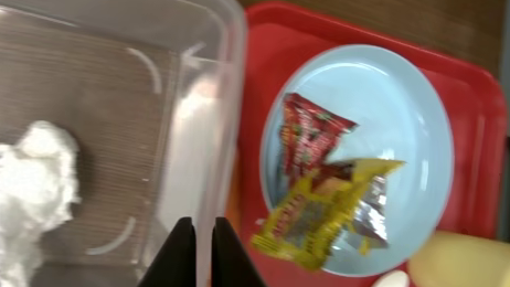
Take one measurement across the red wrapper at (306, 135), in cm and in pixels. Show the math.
Actual size ≈ 5.7 cm
Edges: (288, 174), (321, 107)
Size in pixels = √((321 - 288)² + (174 - 107)²) = 75 px
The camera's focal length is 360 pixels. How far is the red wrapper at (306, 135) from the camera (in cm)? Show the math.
Depth = focal length × actual size / size in pixels = 360 × 5.7 / 75 = 27.4 cm
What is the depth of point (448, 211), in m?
0.34
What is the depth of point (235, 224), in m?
0.27
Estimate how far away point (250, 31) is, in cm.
28.2
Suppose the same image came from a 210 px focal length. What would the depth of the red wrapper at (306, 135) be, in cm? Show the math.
Depth = focal length × actual size / size in pixels = 210 × 5.7 / 75 = 16.0 cm
